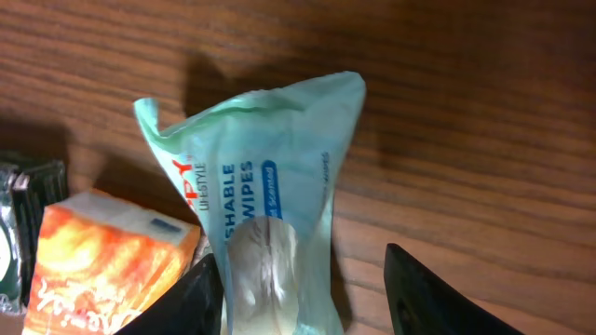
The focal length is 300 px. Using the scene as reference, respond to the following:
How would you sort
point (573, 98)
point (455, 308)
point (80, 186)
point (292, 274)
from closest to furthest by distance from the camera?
point (455, 308), point (292, 274), point (573, 98), point (80, 186)

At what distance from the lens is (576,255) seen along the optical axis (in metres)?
0.12

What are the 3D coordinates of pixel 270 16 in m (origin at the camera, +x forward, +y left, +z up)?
(0.113, 0.009, 0.056)

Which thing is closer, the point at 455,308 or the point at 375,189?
the point at 455,308

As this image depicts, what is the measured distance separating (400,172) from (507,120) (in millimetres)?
45

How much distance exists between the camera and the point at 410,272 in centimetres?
7.5

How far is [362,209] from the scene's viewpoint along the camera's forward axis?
127 mm

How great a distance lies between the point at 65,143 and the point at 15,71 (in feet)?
0.11

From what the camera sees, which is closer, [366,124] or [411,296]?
[411,296]

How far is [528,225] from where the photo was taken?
12.4 cm

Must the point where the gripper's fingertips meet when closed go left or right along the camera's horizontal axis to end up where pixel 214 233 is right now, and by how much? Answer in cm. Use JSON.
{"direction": "left", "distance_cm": 2.3}

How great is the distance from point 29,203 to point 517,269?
0.20 m

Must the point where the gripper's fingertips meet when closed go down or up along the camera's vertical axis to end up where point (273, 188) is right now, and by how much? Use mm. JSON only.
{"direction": "up", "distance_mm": 28}

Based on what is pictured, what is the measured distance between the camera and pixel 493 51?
11.0cm

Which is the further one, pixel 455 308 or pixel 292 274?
pixel 292 274

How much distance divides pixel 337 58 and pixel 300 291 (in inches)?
3.29

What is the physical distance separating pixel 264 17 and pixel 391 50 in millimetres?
50

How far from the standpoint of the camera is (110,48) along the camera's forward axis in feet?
0.39

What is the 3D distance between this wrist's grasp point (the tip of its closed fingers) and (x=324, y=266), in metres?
0.04

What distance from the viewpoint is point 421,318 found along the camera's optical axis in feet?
0.22

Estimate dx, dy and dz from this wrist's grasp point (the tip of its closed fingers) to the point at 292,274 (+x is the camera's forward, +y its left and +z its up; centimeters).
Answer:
(-0.6, 0.1, 0.3)

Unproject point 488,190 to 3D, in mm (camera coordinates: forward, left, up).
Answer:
(122, -78, -10)

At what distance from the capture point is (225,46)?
116 mm

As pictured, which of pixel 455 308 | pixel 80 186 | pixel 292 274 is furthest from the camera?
pixel 80 186

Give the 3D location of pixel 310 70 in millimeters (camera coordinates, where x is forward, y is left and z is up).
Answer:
(116, -6, 37)

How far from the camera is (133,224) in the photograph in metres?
0.11

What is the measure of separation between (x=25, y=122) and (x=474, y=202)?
192mm
